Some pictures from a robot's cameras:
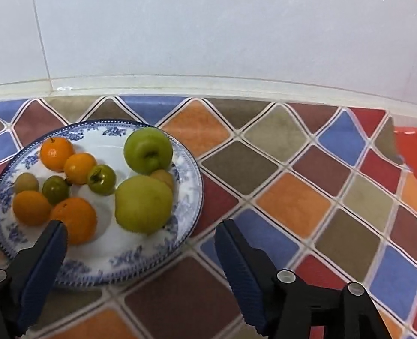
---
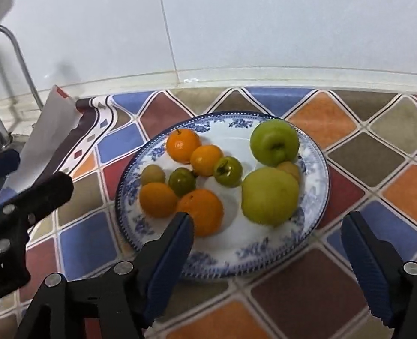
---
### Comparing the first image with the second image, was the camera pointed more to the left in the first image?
no

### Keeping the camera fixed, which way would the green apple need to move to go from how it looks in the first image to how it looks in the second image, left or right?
right

